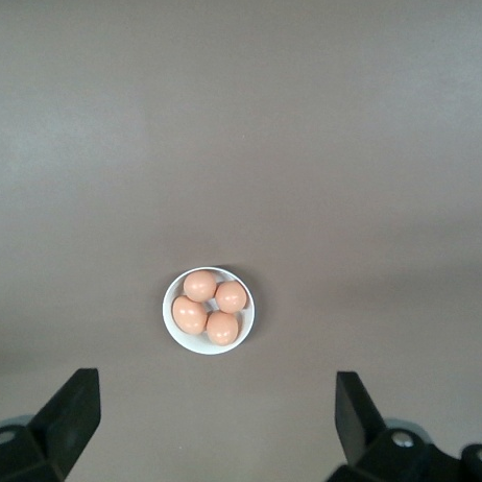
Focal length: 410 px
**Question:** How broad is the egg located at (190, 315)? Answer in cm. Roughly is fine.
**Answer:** 5 cm

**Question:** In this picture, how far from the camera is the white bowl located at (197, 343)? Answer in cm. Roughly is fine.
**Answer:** 54 cm

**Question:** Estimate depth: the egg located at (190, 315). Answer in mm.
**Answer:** 521 mm

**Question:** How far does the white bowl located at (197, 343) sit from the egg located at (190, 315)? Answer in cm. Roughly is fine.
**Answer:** 4 cm

